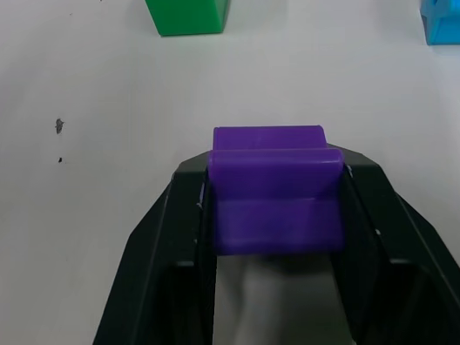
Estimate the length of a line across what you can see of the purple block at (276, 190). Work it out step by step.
Real span: about 3.1 cm
Endpoints: (275, 127), (278, 253)
Apparent span = sqrt((278 - 275)^2 + (253 - 127)^2) = 126 px
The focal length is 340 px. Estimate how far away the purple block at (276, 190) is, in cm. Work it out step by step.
Depth = focal length * real span / apparent span = 340 * 3.1 / 126 = 8.4 cm
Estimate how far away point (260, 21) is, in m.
0.15
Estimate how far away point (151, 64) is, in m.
0.15
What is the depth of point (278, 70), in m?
0.13
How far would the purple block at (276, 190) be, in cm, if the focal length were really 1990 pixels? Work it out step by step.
Depth = focal length * real span / apparent span = 1990 * 3.1 / 126 = 49.0 cm
